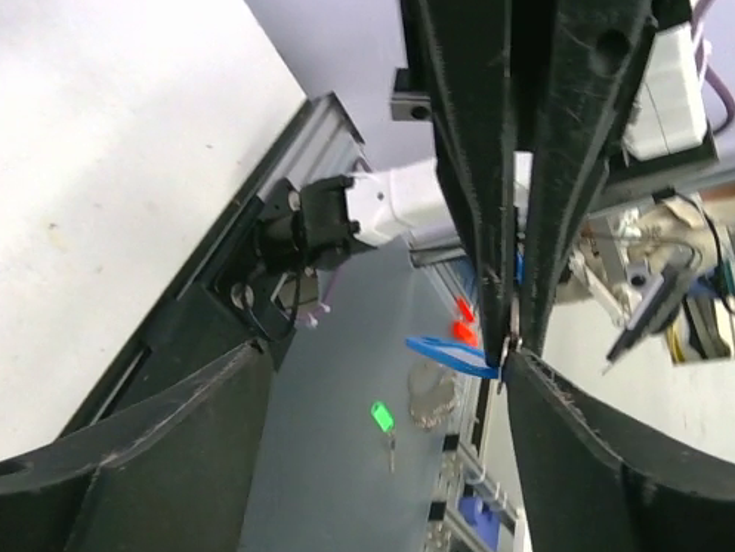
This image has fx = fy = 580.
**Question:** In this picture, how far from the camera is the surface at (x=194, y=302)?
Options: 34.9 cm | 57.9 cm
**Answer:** 57.9 cm

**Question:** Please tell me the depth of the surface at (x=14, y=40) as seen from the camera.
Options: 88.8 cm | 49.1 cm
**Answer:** 49.1 cm

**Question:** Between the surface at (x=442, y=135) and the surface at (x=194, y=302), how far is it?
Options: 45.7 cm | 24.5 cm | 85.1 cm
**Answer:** 45.7 cm

